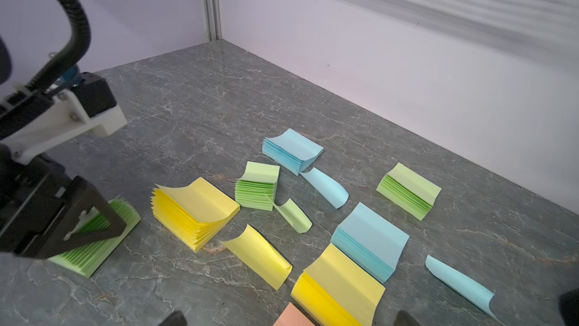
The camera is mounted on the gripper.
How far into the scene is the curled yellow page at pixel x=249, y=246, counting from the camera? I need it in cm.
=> 28.9
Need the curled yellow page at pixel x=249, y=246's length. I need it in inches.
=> 3.0
